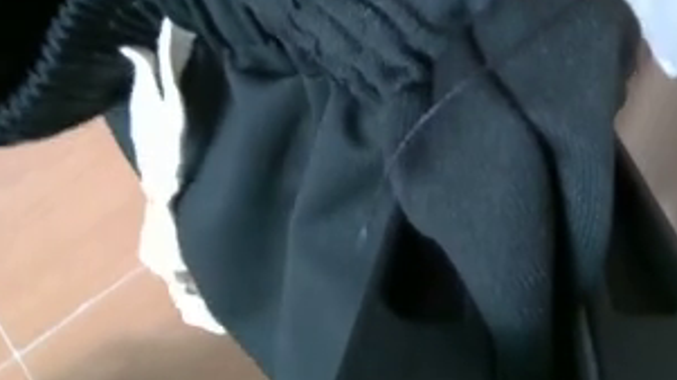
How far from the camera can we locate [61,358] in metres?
1.300

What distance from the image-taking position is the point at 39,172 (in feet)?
4.789

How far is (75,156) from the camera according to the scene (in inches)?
57.73

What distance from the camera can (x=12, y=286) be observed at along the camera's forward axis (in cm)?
136.0

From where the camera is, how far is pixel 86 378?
128.1 centimetres

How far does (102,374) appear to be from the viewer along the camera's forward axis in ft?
4.206
